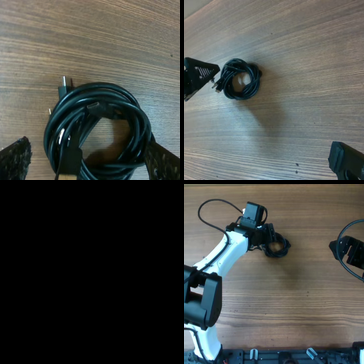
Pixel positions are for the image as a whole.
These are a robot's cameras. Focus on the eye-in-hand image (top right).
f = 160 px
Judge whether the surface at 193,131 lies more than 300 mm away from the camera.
yes
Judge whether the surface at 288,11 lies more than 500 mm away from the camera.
no
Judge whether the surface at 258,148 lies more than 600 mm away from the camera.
no
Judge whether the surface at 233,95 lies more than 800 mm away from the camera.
no
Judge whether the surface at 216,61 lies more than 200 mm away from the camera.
yes
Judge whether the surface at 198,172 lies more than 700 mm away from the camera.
no
